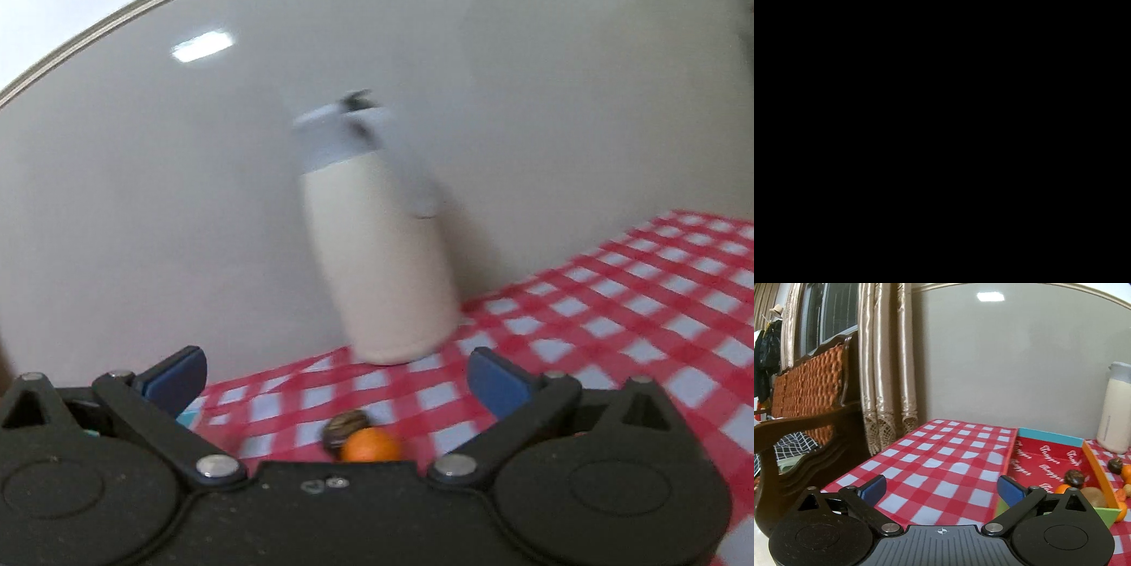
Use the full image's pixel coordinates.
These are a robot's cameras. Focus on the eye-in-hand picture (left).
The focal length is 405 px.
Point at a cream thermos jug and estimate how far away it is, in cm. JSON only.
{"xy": [385, 260], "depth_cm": 37.6}
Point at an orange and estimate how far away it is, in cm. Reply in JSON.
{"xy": [371, 446], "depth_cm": 24.1}
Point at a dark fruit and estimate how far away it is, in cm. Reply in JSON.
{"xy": [344, 426], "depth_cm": 28.4}
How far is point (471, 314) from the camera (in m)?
0.444
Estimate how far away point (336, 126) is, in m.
0.362
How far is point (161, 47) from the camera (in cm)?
46.8
